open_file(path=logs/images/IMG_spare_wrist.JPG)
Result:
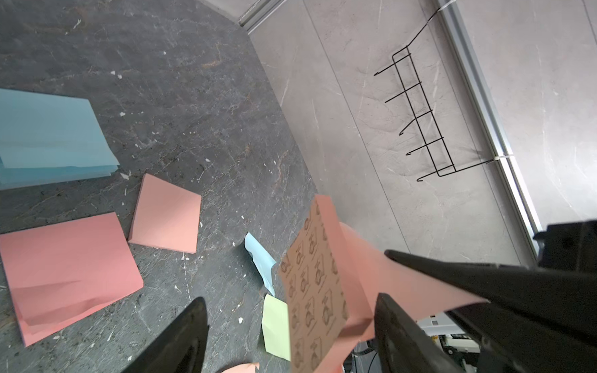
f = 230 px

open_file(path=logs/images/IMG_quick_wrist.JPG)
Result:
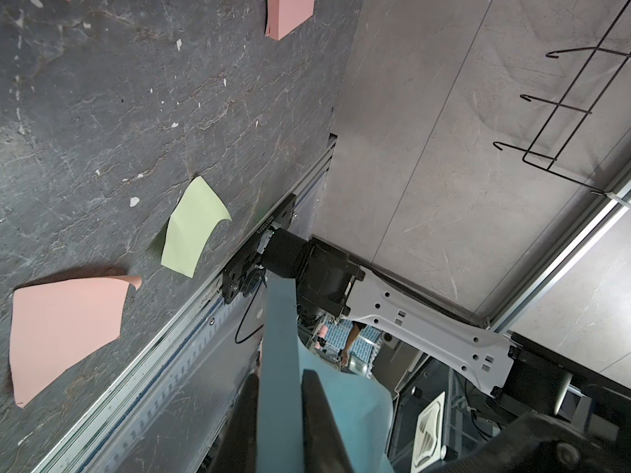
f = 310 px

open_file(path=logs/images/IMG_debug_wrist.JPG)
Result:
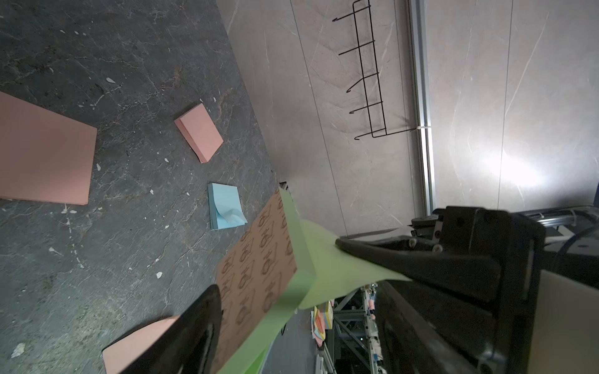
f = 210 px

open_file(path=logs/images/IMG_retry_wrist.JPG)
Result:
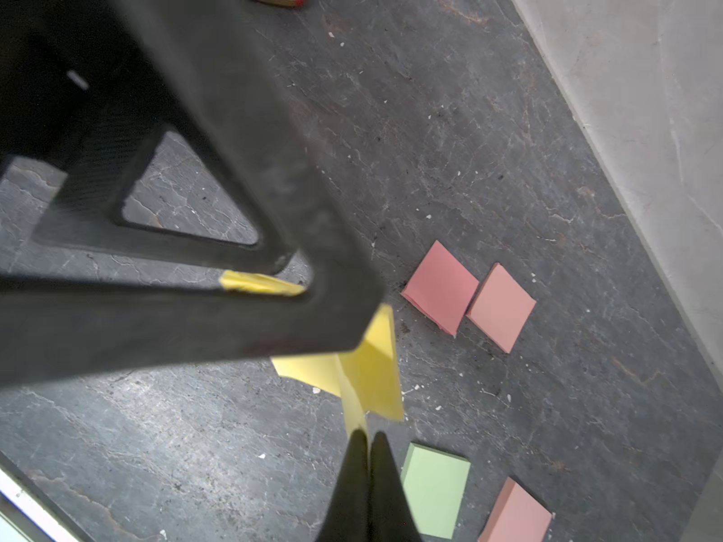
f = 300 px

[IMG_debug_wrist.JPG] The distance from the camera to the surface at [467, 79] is 564mm.
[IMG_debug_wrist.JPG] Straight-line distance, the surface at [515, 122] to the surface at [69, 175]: 923mm.
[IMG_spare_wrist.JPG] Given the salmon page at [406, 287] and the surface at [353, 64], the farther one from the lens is the surface at [353, 64].
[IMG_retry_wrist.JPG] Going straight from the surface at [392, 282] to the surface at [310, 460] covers 186mm.
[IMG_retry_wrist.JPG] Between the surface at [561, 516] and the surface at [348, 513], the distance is 499mm.
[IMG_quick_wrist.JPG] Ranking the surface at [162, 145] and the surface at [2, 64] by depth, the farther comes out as the surface at [162, 145].
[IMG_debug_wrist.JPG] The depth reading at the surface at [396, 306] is 76mm.
